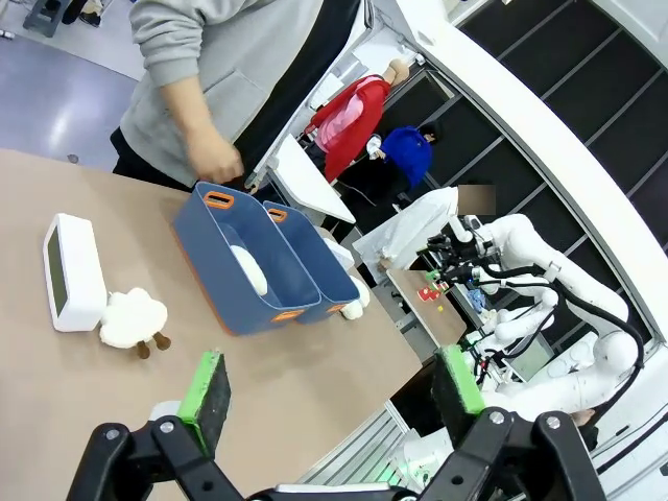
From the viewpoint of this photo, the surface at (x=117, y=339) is 38.4cm away.
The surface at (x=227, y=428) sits 45.2cm from the camera.
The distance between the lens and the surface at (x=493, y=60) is 380.9cm.
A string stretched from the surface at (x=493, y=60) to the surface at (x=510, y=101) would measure 58.4cm.
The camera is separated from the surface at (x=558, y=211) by 373.3cm.
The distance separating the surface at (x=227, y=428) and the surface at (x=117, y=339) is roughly 18.4cm.
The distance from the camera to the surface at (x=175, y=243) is 63.1cm.
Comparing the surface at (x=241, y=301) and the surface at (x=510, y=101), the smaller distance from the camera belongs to the surface at (x=241, y=301).
